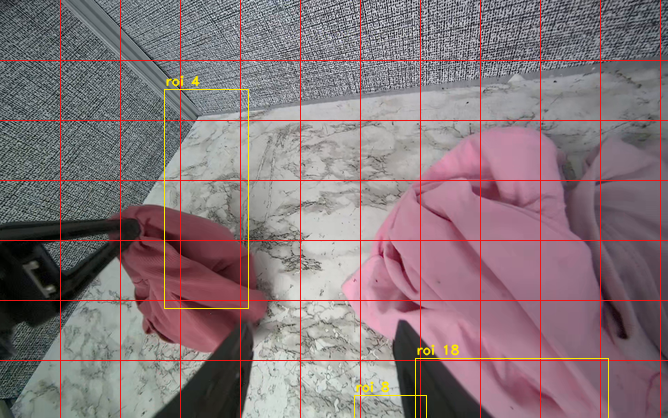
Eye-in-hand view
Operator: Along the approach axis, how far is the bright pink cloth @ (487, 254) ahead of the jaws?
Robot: about 75 mm
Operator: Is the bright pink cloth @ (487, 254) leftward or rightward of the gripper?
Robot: right
